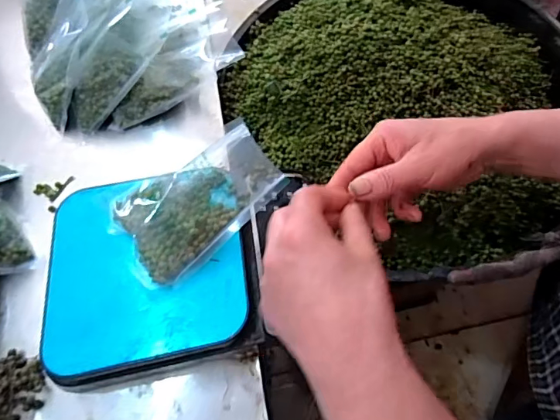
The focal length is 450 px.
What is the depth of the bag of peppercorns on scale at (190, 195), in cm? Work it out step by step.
Endpoints: (135, 251), (267, 157)
True size ≈ 13.3 cm
Apparent size = √((267 - 135)² + (251 - 157)²) = 162 px
Depth = focal length × true size / apparent size = 450 × 13.3 / 162 = 36.9 cm
